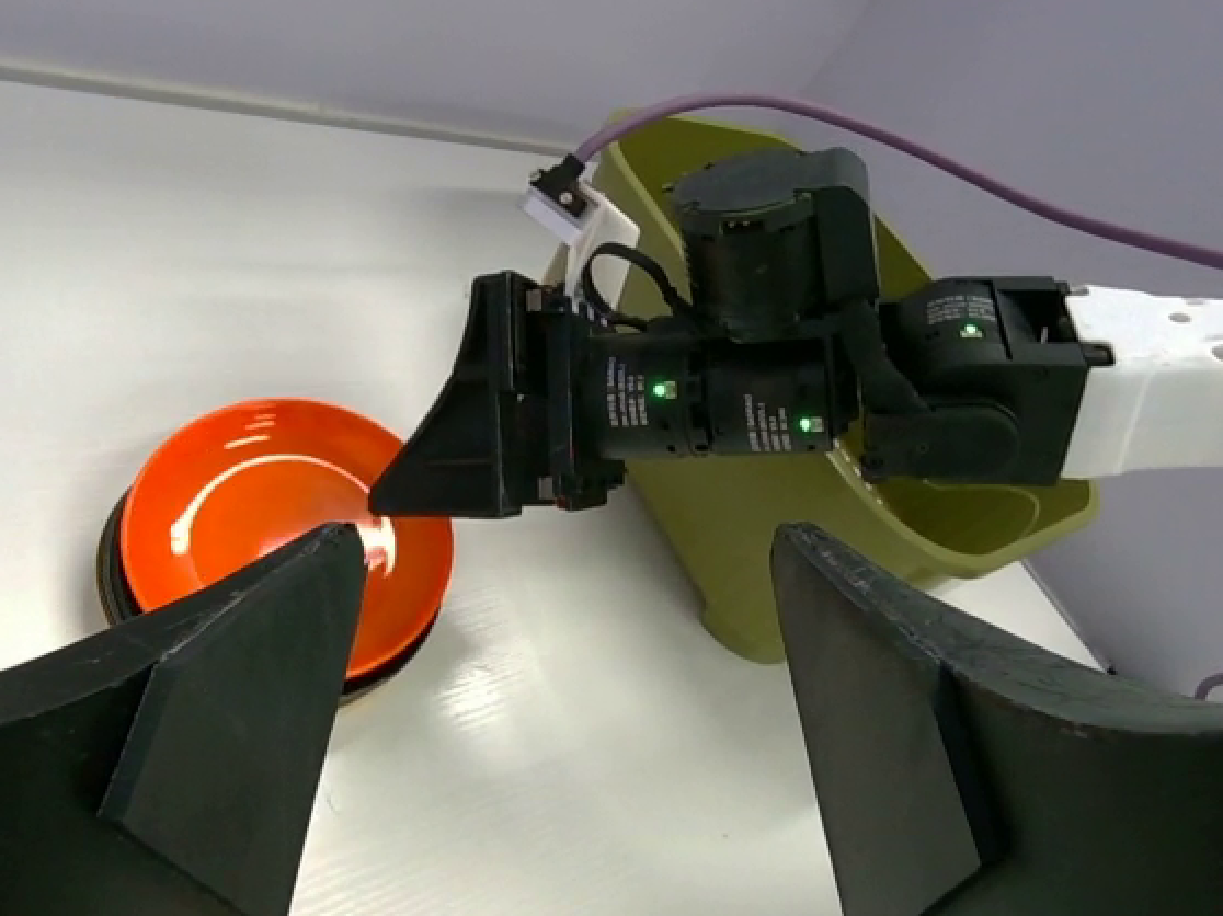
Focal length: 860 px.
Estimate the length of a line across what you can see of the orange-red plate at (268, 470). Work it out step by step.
Physical size ≈ 14.8 cm
Edges: (139, 475), (447, 578)
Size in pixels = sqrt((447 - 139)^2 + (578 - 475)^2) = 325 px
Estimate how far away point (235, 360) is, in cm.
50.0
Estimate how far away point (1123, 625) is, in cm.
78.7
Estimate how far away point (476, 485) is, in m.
0.346
